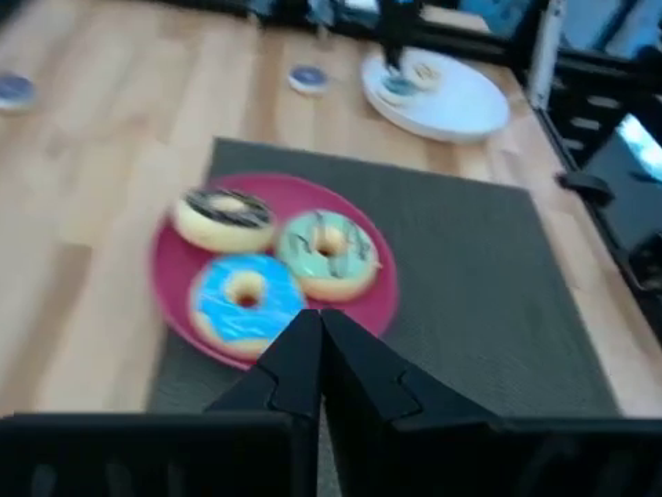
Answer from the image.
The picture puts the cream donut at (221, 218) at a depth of 33 cm.
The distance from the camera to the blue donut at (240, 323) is 31 cm.
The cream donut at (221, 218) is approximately 8 cm in width.
